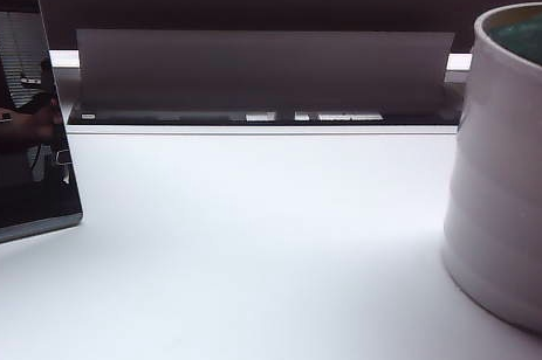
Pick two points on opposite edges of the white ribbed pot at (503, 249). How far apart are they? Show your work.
True span ~ 15.9 cm
Opposite edges: (504, 7), (504, 319)
Span in the image = 319 - 7 = 312 px
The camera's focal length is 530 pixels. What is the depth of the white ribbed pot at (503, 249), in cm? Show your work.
Distance = focal length * true span / span in the image = 530 * 15.9 / 312 = 27.0 cm
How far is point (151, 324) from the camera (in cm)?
28.0
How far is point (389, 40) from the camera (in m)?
0.522
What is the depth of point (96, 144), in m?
0.444
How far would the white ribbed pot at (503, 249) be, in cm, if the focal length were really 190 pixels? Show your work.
Distance = focal length * true span / span in the image = 190 * 15.9 / 312 = 9.7 cm
